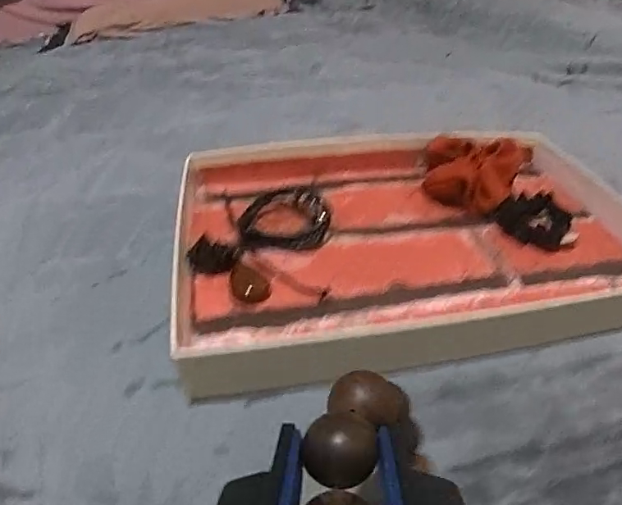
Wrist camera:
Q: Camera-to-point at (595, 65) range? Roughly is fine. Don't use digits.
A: Seventy-two centimetres.
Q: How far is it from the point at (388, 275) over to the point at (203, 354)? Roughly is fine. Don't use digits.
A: Fourteen centimetres.
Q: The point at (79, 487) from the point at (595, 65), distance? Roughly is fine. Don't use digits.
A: Eighty-nine centimetres.
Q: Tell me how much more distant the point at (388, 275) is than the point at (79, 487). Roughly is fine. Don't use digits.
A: Thirteen centimetres.
